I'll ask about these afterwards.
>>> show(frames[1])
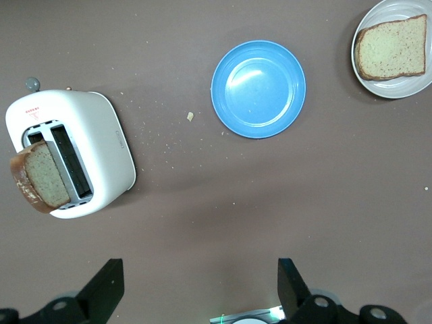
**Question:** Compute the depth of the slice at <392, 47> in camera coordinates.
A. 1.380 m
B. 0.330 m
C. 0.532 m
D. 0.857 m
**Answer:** C. 0.532 m

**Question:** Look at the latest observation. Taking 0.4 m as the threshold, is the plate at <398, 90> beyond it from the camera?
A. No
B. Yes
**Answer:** B. Yes

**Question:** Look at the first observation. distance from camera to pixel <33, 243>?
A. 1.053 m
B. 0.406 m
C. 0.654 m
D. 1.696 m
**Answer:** C. 0.654 m

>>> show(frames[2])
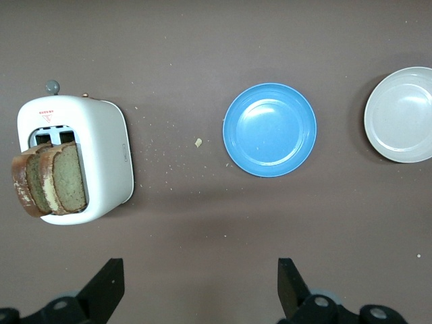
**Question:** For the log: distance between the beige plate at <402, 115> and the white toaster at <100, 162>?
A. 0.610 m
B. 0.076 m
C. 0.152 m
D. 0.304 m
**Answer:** A. 0.610 m

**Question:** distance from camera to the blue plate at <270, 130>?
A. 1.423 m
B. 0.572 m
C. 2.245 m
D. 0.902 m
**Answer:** B. 0.572 m

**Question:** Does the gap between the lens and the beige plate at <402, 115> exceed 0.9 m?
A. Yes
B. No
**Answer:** B. No

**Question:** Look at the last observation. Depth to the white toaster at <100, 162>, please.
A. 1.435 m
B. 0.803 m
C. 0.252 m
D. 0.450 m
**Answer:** D. 0.450 m

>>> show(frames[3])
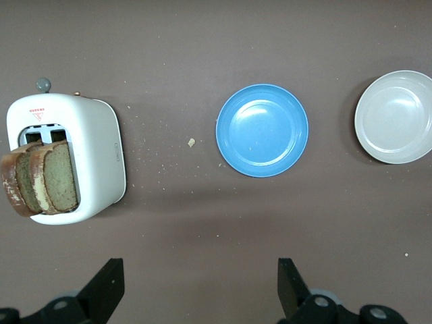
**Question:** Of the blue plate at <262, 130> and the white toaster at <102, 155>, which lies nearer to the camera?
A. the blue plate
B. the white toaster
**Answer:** B. the white toaster

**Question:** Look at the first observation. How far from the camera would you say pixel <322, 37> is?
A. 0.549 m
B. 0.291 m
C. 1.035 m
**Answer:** A. 0.549 m

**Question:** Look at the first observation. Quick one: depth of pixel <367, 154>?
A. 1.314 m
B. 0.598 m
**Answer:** B. 0.598 m

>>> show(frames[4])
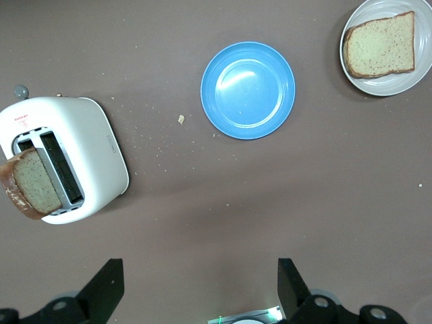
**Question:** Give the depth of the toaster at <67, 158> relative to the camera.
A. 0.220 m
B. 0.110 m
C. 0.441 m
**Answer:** C. 0.441 m

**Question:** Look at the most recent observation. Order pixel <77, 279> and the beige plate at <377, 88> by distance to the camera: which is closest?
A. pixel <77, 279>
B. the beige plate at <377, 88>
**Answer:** B. the beige plate at <377, 88>

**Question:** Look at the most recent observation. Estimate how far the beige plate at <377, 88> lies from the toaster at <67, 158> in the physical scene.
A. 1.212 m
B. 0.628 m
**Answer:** B. 0.628 m

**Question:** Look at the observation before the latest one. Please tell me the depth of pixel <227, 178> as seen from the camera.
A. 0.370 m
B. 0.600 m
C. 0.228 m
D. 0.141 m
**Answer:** B. 0.600 m

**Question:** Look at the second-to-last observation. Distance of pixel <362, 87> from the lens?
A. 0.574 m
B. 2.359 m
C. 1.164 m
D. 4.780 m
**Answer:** A. 0.574 m

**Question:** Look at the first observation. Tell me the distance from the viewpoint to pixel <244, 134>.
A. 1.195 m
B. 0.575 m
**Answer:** B. 0.575 m

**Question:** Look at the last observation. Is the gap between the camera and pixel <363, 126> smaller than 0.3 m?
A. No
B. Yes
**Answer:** A. No

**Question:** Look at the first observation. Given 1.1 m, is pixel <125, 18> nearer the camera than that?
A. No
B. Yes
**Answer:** B. Yes

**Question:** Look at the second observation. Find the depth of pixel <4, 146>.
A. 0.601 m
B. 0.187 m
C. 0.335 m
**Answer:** A. 0.601 m

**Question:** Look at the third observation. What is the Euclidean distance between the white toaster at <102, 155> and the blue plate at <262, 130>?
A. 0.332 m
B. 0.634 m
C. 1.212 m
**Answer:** A. 0.332 m

